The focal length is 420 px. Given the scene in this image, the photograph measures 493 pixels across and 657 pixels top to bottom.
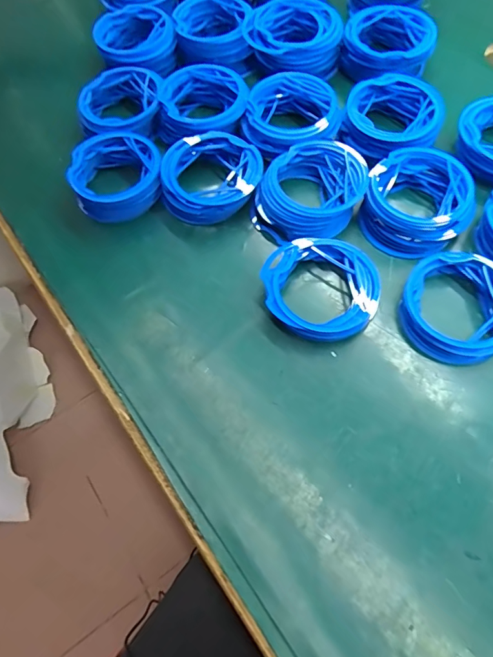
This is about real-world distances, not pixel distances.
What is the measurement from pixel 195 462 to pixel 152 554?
87.3cm

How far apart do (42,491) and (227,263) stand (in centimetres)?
93.4

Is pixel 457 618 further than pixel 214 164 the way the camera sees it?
No

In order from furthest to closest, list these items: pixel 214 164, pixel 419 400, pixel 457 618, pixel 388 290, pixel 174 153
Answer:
1. pixel 214 164
2. pixel 174 153
3. pixel 388 290
4. pixel 419 400
5. pixel 457 618

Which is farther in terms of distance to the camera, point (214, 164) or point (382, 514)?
point (214, 164)

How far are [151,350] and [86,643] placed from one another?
916 millimetres

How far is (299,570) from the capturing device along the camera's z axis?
30.8 cm

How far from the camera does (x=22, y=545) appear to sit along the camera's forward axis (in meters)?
1.05

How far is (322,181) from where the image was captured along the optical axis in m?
0.45

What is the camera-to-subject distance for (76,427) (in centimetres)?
114.1

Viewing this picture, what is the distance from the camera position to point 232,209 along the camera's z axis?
429mm

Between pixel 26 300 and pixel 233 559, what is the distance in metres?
1.12

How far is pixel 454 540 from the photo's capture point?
0.31m

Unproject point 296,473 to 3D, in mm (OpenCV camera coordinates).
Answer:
(40, 115, 336)

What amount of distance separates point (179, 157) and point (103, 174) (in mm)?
106

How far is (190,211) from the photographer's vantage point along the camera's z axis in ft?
1.42

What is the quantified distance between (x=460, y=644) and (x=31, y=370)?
1149 mm

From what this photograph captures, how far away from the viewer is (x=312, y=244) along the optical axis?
40.1 cm

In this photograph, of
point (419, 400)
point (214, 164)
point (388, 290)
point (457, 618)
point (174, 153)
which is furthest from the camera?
point (214, 164)

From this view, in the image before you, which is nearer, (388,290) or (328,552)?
(328,552)

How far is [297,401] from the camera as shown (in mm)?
364

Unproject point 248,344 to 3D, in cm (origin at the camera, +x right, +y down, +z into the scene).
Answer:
(0.1, 1.5, 38.7)

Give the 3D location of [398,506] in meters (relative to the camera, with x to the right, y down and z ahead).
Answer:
(0.115, 0.135, 0.321)
